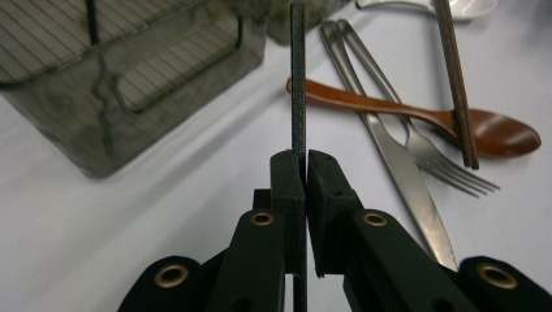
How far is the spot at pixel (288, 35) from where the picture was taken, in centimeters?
23.0cm
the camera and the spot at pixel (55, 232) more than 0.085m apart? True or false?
True
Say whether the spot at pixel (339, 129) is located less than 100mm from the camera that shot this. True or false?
False
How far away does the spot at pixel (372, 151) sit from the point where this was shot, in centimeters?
19.9cm
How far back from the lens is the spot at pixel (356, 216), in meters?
0.072m
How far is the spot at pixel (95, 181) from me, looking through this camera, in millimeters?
169mm
